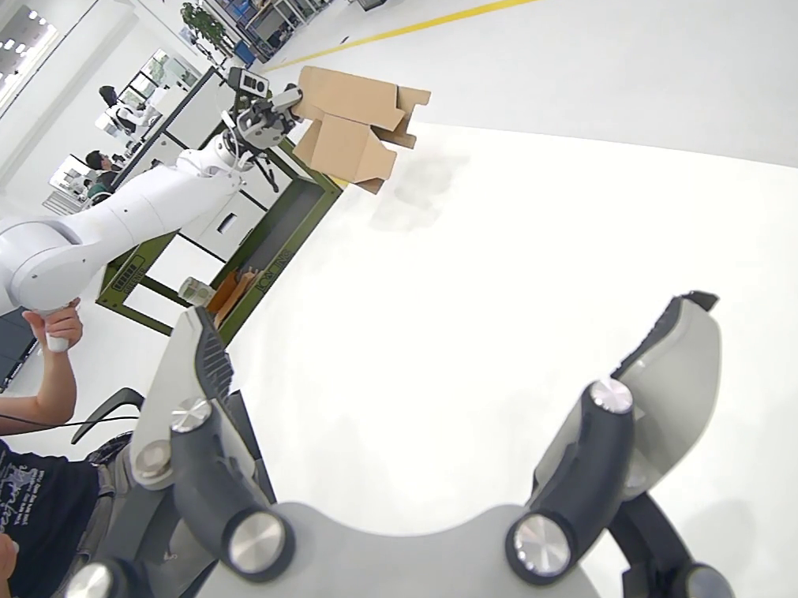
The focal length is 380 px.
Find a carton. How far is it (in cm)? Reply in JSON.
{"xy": [357, 115], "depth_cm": 54.9}
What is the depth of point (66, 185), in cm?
384.2
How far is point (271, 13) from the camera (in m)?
4.076
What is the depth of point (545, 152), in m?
0.495
